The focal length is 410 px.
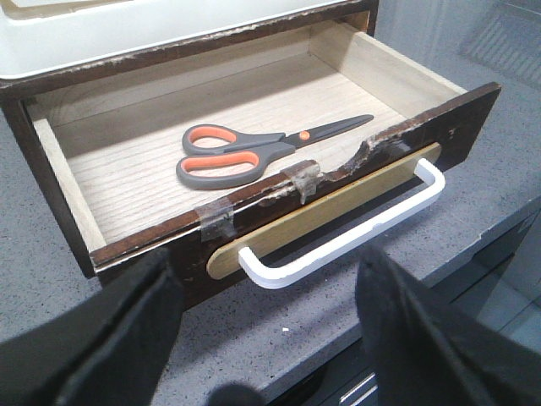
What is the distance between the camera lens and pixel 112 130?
1.250ft

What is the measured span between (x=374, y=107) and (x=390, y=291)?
1.135ft

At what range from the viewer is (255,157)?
349 millimetres

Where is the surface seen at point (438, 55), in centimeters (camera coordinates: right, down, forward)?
(30.6, -23.6, 76.5)

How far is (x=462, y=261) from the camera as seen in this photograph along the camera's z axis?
457 millimetres

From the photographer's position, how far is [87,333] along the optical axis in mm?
72

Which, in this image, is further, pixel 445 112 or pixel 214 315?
pixel 214 315

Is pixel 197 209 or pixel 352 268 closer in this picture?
pixel 197 209

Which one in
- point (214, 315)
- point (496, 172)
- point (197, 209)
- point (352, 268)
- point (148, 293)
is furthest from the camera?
point (496, 172)

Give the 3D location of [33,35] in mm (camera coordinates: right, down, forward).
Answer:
(-154, -96, 271)

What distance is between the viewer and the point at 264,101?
1.381 feet

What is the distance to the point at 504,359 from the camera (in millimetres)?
66

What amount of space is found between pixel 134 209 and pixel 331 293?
0.20 m

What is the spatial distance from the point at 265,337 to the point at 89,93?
271 millimetres

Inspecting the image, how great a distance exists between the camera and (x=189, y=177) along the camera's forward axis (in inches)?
12.94

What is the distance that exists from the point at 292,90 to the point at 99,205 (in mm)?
227

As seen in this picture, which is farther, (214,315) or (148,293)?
(214,315)

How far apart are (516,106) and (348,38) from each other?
0.35m

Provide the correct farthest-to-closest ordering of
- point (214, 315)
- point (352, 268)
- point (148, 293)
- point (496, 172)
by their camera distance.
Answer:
point (496, 172) → point (352, 268) → point (214, 315) → point (148, 293)

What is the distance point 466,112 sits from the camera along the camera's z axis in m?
0.31

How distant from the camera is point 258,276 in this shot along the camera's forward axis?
0.24m

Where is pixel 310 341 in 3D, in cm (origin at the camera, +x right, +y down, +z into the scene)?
(3.4, 13.6, 36.2)

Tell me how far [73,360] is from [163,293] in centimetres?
3.3
